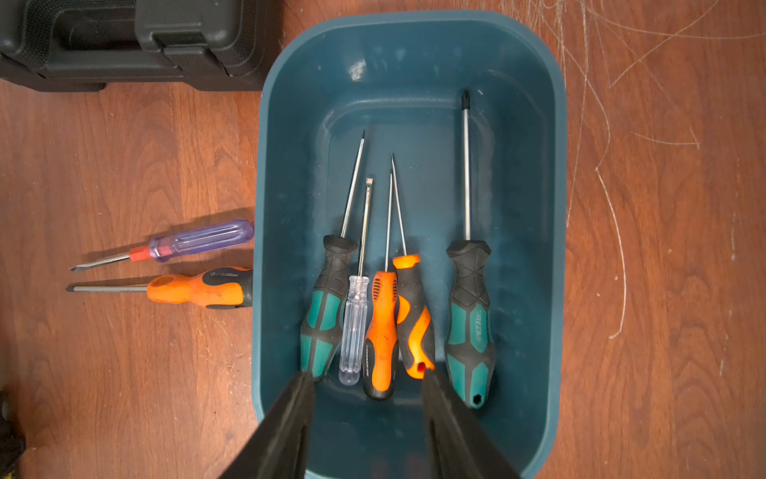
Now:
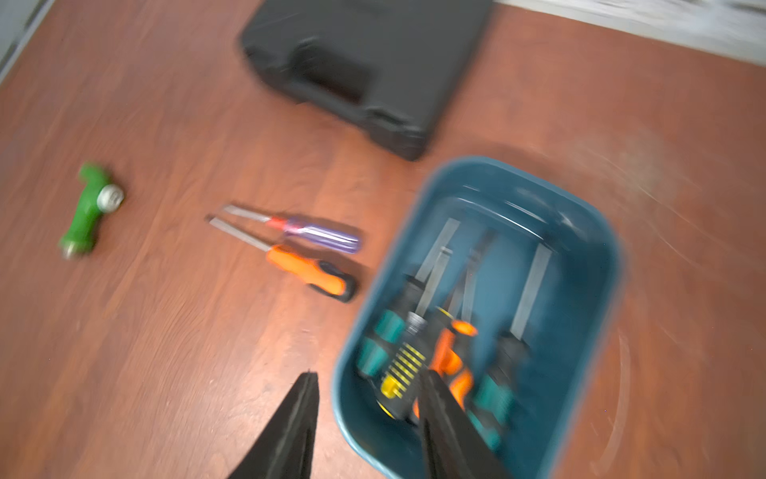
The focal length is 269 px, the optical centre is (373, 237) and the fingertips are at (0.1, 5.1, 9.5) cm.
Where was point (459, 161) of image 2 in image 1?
[295, 47]
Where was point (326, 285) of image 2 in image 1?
[224, 299]
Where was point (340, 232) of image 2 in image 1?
[222, 224]
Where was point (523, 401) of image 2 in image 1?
[504, 308]
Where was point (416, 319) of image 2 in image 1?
[359, 283]
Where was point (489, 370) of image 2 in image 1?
[452, 297]
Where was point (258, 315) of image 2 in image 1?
[181, 365]
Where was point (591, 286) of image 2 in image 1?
[540, 123]
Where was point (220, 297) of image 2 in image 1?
[130, 368]
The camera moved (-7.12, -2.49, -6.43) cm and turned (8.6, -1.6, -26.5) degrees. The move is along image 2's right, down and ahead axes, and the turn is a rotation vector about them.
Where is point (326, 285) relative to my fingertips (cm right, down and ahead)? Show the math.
Match in image 1: (224, 299)
Lens distortion: small
With the camera's turn undone = (224, 299) rotated by (-8.6, 1.6, 26.5) degrees = (209, 267)
Shift in x = 209 - 326 = -117 px
Pixels from centre = 209 - 373 = -164 px
Depth = (focal length · move right - pixels from centre · move ahead) / shift = (269 · (-7.12) - (-164) · (-6.43)) / (-117) = (-1915.28 - 1054.52) / (-117) = -2969.8 / (-117) = 25.4 cm
Right of the camera ≈ -4.4 cm
Down from the camera ≈ 4.3 cm
From the fingertips = (right, down, depth) - fingertips = (-4.4, 4.3, 25.4) - (0.1, 5.1, 9.5) = (-4.5, -0.8, 15.9) cm
Between the fingers? no
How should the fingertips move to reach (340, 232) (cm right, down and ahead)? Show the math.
Match in image 1: (222, 224)
Lens distortion: small
With the camera's turn undone = (222, 224) rotated by (-8.6, 1.6, 26.5) degrees = (246, 200)
Shift in x = 246 - 340 = -94 px
Pixels from centre = 246 - 373 = -127 px
Depth = (focal length · move right - pixels from centre · move ahead) / shift = (269 · (-7.12) - (-127) · (-6.43)) / (-94) = (-1915.28 - 816.61) / (-94) = -2731.89 / (-94) = 29.1 cm
Right of the camera = (x - centre x) · depth / focal length = (340 - 373) · 29.1 / 269 = -3.6 cm
Down from the camera = (y - centre y) · depth / focal length = (232 - 237) · 29.1 / 269 = -0.5 cm
From the fingertips = (right, down, depth) - fingertips = (-3.6, -0.5, 29.1) - (0.1, 5.1, 9.5) = (-3.7, -5.6, 19.6) cm
Between the fingers? no
